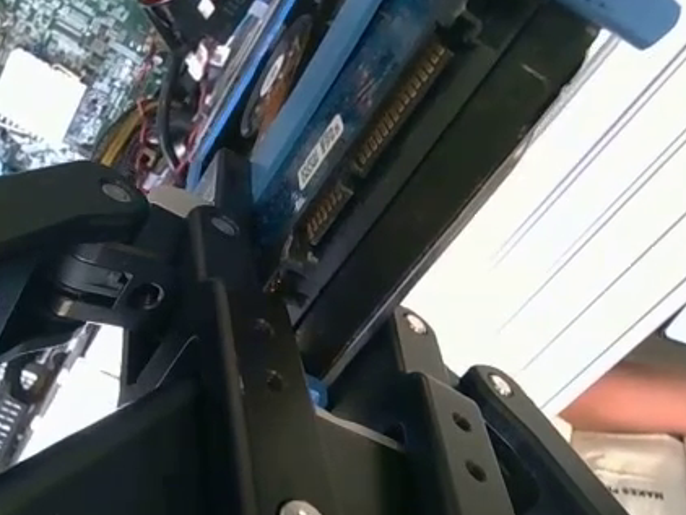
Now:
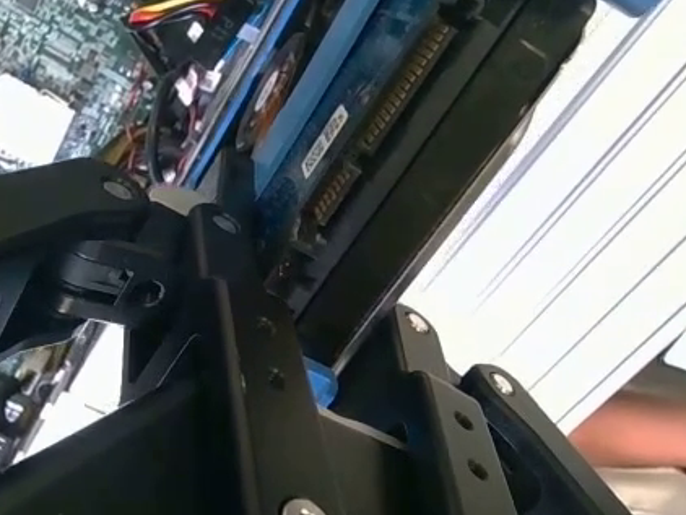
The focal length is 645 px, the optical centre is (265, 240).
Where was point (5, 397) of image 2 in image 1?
[20, 365]
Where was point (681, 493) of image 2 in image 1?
[674, 458]
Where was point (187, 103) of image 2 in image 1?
[197, 77]
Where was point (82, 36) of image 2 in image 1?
[92, 11]
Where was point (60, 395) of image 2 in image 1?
[76, 361]
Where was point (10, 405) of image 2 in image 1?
[24, 374]
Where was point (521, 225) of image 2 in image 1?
[525, 198]
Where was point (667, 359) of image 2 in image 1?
[667, 332]
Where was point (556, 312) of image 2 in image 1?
[559, 285]
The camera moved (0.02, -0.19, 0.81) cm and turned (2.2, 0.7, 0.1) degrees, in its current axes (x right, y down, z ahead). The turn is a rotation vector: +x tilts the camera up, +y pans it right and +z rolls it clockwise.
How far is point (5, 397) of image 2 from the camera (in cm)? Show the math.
Same point in image 1: (20, 365)
Lens distortion: small
Corrected for the turn = (20, 365) rotated by (-2.2, -0.7, -0.1) degrees = (9, 392)
Disparity in y = 392 - 397 = -5 px, too small to triangulate
Estimated depth ≈ 40.8 cm
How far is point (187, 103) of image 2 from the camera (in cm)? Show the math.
Same point in image 1: (197, 77)
Lens distortion: small
Corrected for the turn = (197, 77) rotated by (-2.2, -0.7, -0.1) degrees = (189, 103)
Disparity in x = 189 - 187 = 2 px, too small to triangulate
Estimated depth ≈ 31.0 cm
